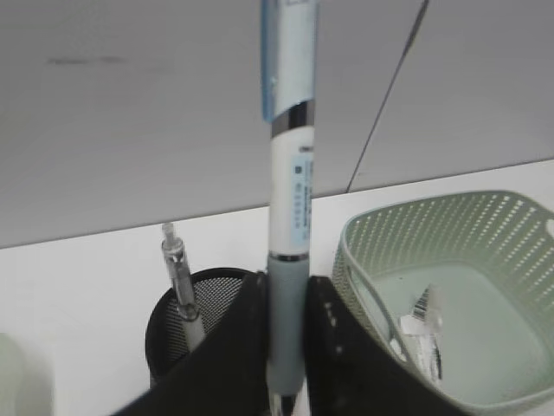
### Is it the point at [215, 386] or the point at [157, 182] that's closer to the camera?
Comparing the point at [215, 386] and the point at [157, 182], the smaller distance from the camera belongs to the point at [215, 386].

### Estimate the distance from the camera to the point at [427, 230]. No need to be exact.
Relative to the camera, the point at [427, 230] sits at a depth of 14 inches.

### Estimate how far from the lens the point at [65, 131] is. No need to be exact.
Seen from the camera, the point at [65, 131] lies at a depth of 11 inches.

### Between the point at [98, 121] and the point at [466, 181], which is at greater depth?
Checking the point at [98, 121] against the point at [466, 181], the farther from the camera turns out to be the point at [466, 181].

### How far is the point at [200, 127] to the point at [466, 181]? No need to be exact.
The straight-line distance between the point at [200, 127] and the point at [466, 181] is 14 inches.

### Could you tell me how far apart the point at [215, 386] and the point at [157, 182] really are? No need to be exact.
From the point at [215, 386] to the point at [157, 182] it is 12 inches.

### distance from the point at [427, 230] to the point at [65, 131]? No need to be exact.
The point at [427, 230] and the point at [65, 131] sit about 11 inches from each other.

